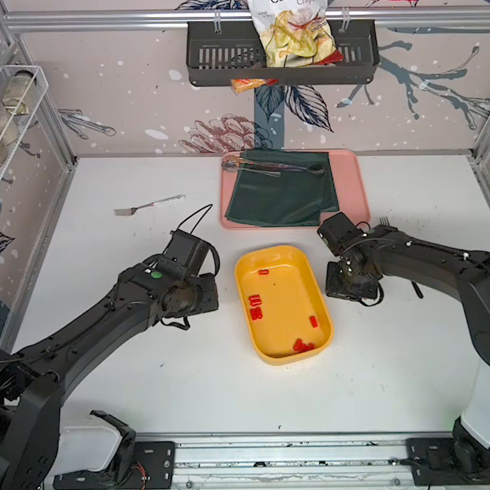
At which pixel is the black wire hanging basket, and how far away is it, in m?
(221, 57), 1.082 m
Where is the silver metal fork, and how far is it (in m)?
(130, 211), 1.103 m
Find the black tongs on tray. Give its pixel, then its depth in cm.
(231, 160), 121.3 cm
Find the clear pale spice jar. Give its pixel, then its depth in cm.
(15, 88), 86.8 cm
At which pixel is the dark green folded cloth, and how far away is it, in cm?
(272, 188), 115.3 cm
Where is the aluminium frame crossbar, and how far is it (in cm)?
(15, 19), 94.3 cm
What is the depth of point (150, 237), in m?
1.06
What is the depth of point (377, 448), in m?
0.78
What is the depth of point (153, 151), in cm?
126.9
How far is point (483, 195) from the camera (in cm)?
115.2
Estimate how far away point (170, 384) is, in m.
0.83
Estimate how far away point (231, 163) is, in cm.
119.5
